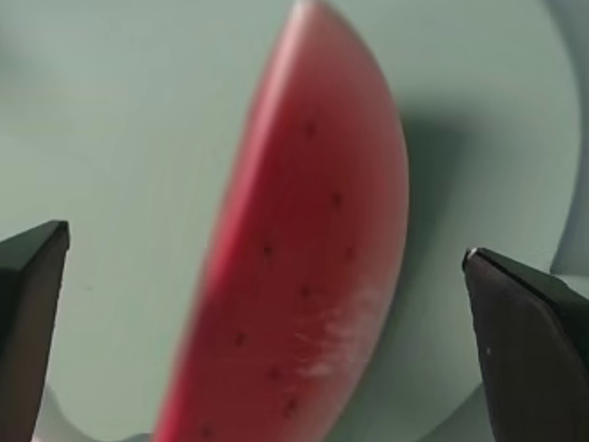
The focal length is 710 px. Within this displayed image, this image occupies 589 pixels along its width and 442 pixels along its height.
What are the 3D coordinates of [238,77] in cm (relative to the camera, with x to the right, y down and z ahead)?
(-1.6, -4.0, 19.7)

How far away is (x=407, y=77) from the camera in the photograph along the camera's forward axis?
188 mm

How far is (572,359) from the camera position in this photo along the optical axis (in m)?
0.10

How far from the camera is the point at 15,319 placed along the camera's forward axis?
90mm

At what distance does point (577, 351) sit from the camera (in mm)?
95

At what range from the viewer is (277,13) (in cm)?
19.2

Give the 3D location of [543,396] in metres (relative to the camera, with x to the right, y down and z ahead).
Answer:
(0.034, 0.024, 0.102)

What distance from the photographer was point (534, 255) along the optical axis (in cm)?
18.8

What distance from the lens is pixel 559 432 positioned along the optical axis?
0.317 feet

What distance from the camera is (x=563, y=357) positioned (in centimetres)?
9.7

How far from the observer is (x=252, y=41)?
0.639 ft
